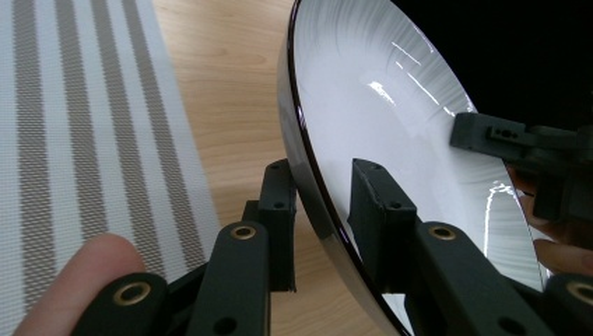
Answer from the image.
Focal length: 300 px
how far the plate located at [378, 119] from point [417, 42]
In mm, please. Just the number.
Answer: 69
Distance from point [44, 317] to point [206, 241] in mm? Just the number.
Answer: 134
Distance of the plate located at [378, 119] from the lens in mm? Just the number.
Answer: 184
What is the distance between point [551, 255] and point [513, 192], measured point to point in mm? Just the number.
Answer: 48
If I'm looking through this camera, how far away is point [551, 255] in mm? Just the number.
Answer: 194
